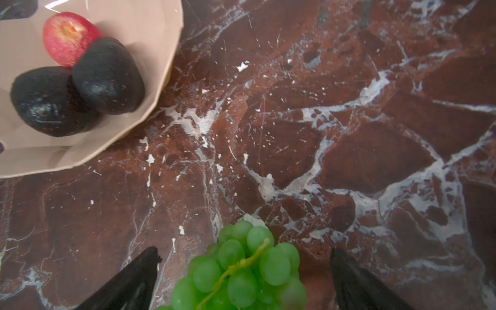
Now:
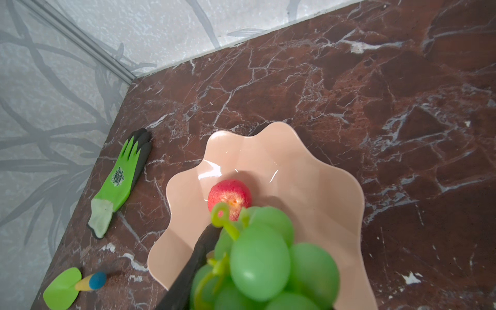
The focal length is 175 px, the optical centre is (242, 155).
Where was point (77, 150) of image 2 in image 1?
out of view
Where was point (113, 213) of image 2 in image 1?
out of view
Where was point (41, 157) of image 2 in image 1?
out of view
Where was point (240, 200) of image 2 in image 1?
[80, 28]
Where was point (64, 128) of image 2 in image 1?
out of view
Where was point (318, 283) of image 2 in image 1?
moved
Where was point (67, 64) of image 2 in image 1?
out of view
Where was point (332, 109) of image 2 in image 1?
out of view
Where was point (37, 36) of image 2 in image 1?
out of view
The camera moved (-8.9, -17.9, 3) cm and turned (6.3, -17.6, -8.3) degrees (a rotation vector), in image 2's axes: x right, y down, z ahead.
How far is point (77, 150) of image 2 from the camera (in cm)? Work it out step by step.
In image 1: out of view, so can't triangulate
Depth by eye: about 53.9 cm
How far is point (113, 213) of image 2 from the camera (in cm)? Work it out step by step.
In image 1: out of view, so can't triangulate
Depth by eye: about 39.9 cm
